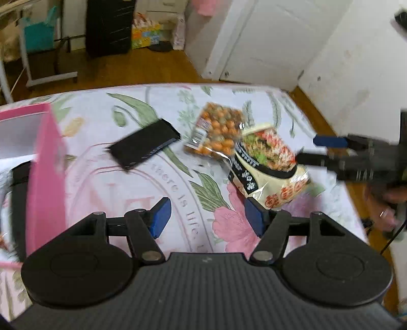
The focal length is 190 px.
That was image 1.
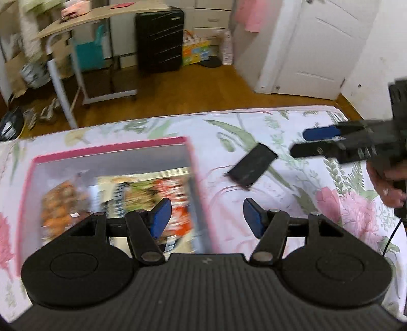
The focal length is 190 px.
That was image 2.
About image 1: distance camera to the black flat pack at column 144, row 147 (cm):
30
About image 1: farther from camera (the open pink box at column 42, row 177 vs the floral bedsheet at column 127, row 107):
floral bedsheet
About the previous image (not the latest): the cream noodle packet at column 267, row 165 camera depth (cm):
31
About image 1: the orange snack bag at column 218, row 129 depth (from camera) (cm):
34
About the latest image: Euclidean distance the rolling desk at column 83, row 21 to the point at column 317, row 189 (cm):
92
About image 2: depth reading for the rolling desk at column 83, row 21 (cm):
46
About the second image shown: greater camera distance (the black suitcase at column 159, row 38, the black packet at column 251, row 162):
black suitcase
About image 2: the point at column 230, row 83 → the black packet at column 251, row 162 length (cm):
121
